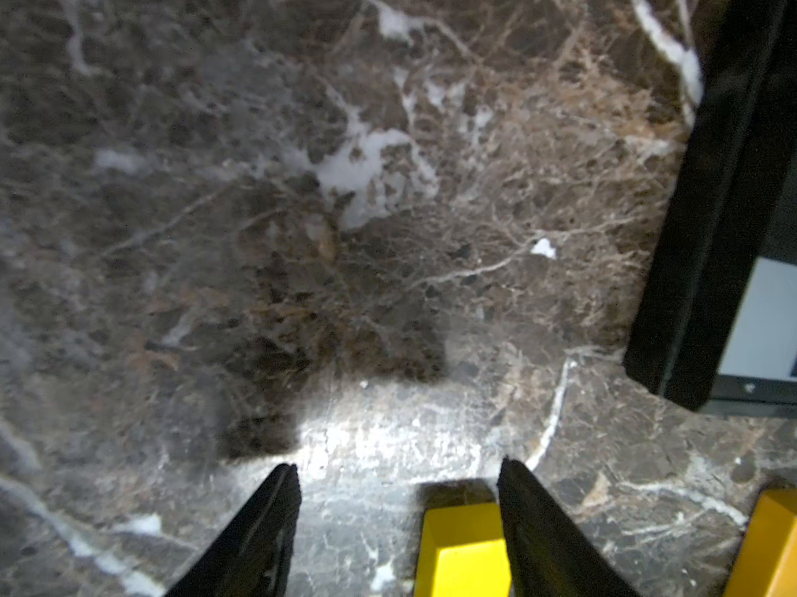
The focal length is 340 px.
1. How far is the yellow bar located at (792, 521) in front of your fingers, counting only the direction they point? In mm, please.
30 mm.
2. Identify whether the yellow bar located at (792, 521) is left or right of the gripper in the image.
Right.
